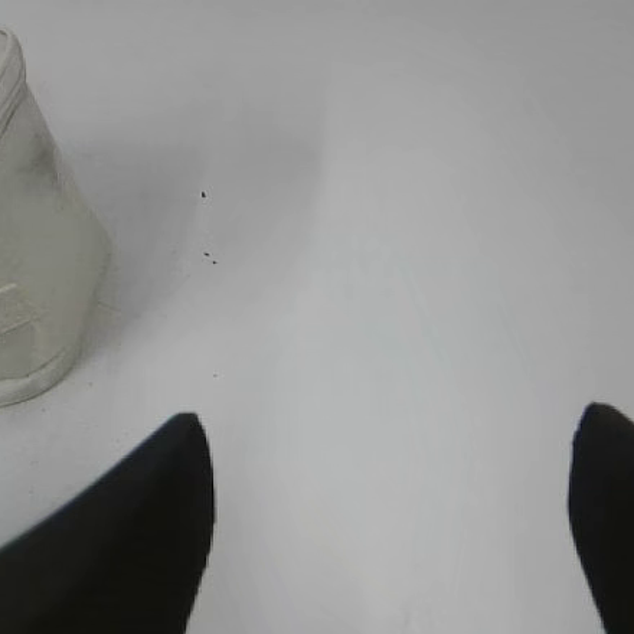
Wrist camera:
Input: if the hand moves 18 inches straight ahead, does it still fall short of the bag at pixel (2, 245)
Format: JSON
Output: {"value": false}
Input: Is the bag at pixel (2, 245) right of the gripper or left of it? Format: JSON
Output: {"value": "left"}
